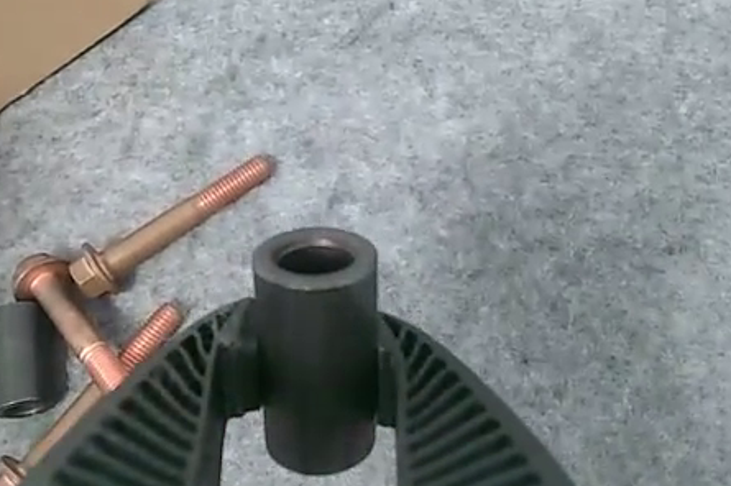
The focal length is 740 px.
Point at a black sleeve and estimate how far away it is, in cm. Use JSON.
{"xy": [312, 302], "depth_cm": 11.2}
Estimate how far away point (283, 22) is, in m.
0.295
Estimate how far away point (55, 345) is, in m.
0.248
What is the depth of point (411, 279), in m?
0.241
